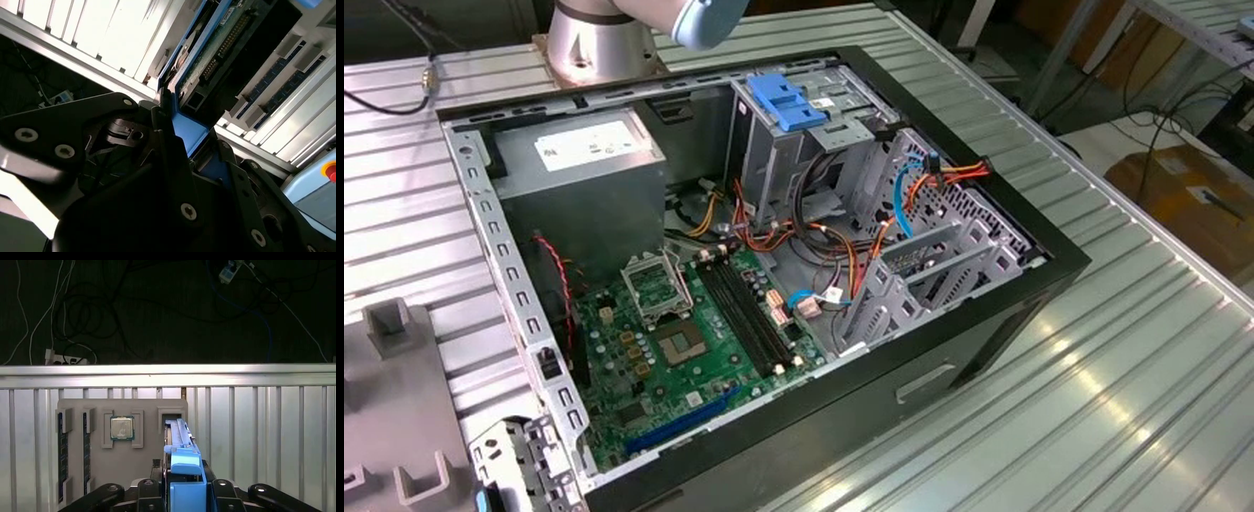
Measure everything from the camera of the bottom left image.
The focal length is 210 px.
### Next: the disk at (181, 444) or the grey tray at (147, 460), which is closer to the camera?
The disk.

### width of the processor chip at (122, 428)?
Around 3.5 cm.

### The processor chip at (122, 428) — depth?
Around 31.8 cm.

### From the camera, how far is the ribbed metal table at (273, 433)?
Around 34.7 cm.

